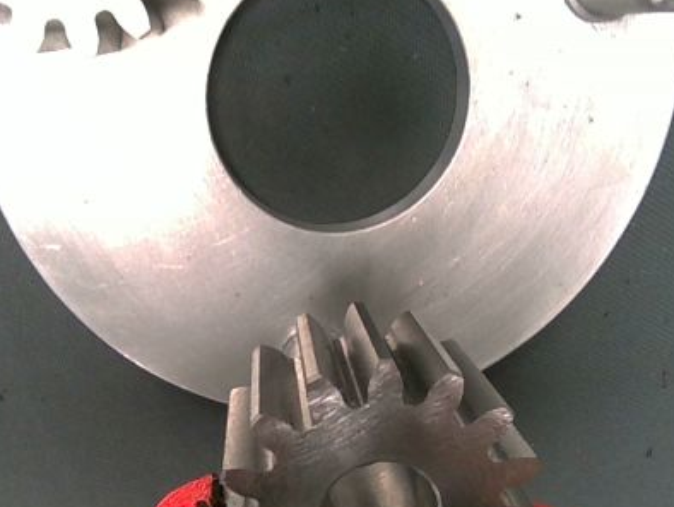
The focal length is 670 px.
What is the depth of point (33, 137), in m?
0.123
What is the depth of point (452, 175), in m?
0.133
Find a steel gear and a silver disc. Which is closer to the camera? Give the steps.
Steel gear: at (377, 459), depth ≈ 8.2 cm
Silver disc: at (122, 202), depth ≈ 12.9 cm
Comparison: 8.2 < 12.9
Closer to the camera: steel gear
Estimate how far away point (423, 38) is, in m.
0.128
